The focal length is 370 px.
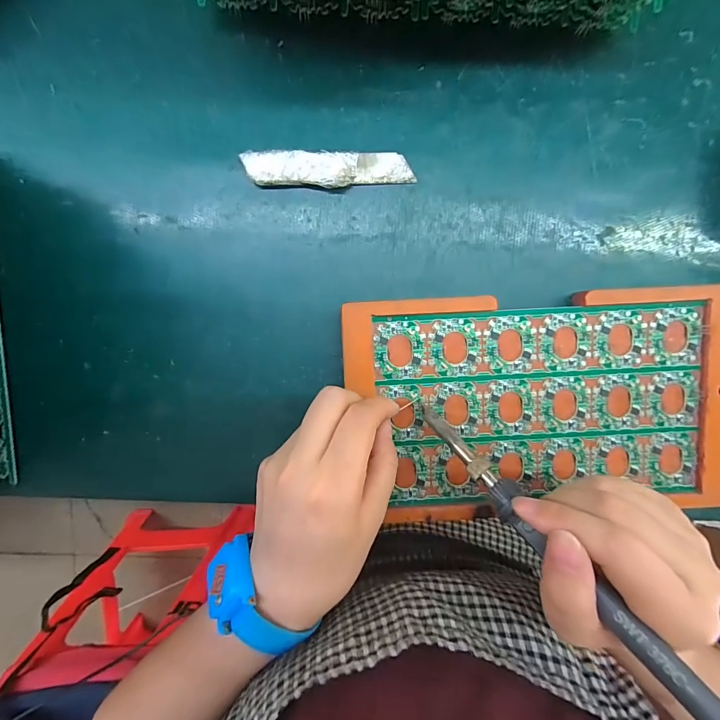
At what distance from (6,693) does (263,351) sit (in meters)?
0.722

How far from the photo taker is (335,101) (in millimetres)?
221

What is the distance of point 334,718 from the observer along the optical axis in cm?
16.0

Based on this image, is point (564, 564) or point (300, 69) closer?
point (564, 564)

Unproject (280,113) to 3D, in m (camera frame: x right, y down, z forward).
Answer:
(-0.048, -0.148, 0.222)

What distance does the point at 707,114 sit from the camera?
8.77 inches

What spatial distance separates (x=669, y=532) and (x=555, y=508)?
0.049m

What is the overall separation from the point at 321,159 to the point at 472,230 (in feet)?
0.334

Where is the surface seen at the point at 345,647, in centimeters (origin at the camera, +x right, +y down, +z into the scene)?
(-0.7, 13.8, 17.8)

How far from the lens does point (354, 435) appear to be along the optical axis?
179 millimetres

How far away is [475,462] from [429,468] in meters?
0.043

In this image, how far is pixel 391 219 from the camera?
230 mm

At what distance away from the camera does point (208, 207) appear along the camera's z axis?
0.745 feet

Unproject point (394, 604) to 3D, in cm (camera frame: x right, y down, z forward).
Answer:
(1.8, 13.1, 19.8)

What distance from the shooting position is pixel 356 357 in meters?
0.224

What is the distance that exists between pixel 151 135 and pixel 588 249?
0.910 ft

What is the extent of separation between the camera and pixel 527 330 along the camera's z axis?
227mm

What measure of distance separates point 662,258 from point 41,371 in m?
0.399

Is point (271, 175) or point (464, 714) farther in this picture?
point (271, 175)

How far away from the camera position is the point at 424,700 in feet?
0.550

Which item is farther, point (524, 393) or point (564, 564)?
point (524, 393)
